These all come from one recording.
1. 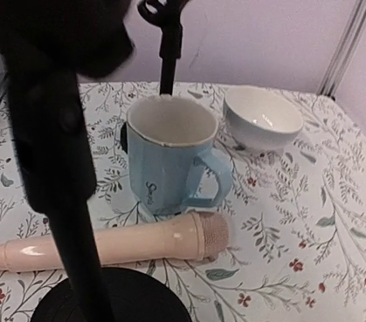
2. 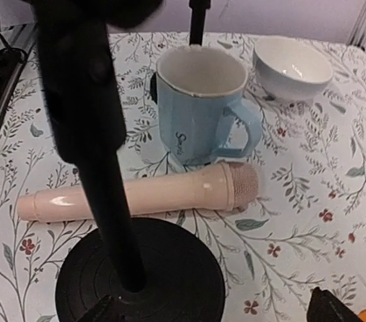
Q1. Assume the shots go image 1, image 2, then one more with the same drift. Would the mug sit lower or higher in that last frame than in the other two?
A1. higher

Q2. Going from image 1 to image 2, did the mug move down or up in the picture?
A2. up

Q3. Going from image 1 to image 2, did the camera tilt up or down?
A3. down

